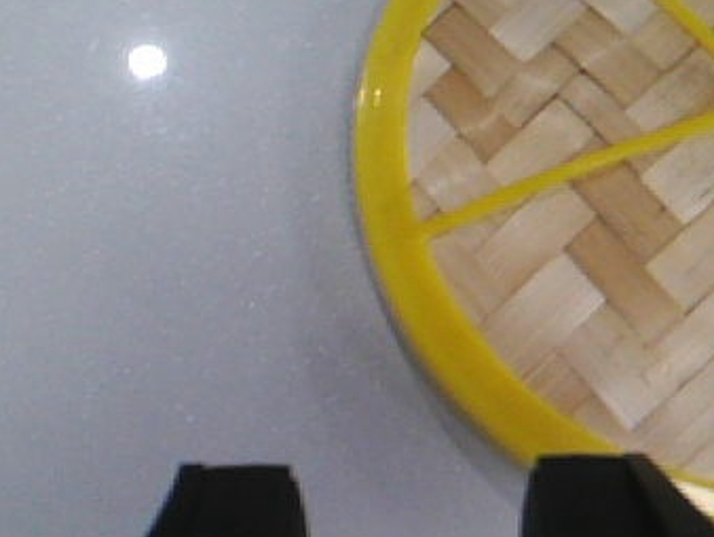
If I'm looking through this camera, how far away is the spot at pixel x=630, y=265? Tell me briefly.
It's about 26.6 centimetres away.
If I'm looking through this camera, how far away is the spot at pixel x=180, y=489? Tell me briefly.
It's about 10.5 centimetres away.
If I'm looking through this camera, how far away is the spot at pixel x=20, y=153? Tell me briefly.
It's about 31.2 centimetres away.
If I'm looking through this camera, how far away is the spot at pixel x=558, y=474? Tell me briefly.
It's about 10.9 centimetres away.
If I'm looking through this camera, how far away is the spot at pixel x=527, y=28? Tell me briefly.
It's about 29.4 centimetres away.
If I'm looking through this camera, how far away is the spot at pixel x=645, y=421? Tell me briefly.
It's about 26.0 centimetres away.
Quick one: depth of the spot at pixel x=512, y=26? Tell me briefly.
Its depth is about 29.6 centimetres.
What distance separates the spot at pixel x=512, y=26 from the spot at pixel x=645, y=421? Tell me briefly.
Estimated: 11.7 centimetres.
